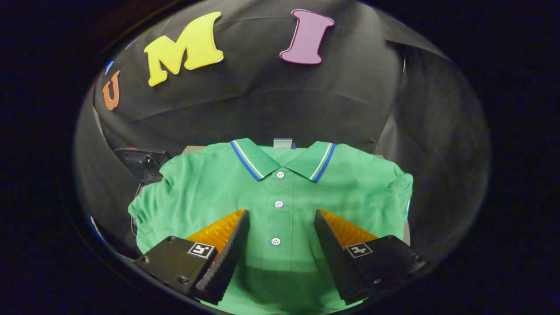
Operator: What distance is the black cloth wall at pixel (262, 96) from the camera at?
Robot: 0.491 m.
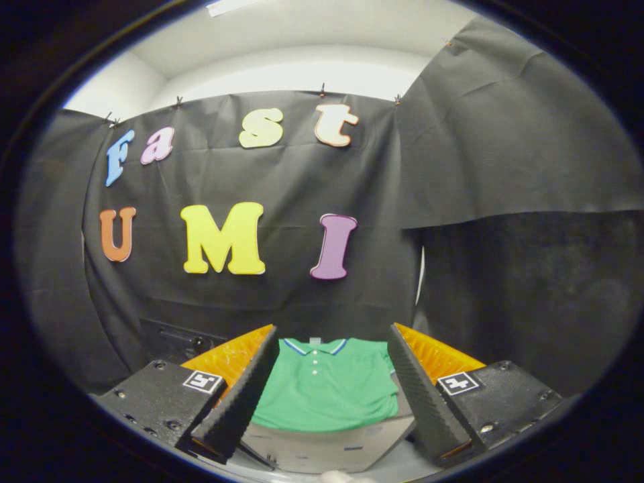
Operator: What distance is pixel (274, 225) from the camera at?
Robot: 0.820 m.
